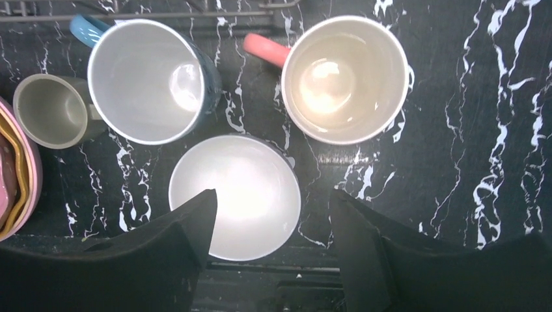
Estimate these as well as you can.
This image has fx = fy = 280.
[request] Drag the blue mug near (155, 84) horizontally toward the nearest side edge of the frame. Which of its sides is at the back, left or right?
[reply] right
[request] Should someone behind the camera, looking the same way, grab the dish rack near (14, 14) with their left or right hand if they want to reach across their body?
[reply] right
